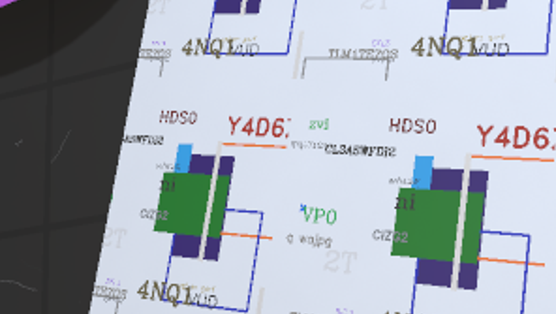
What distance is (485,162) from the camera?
22.8cm

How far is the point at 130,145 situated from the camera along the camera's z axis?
0.29m

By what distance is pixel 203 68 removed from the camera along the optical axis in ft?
0.93

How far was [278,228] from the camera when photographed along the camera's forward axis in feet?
0.84

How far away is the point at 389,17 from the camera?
0.836ft

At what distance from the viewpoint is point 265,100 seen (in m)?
0.27
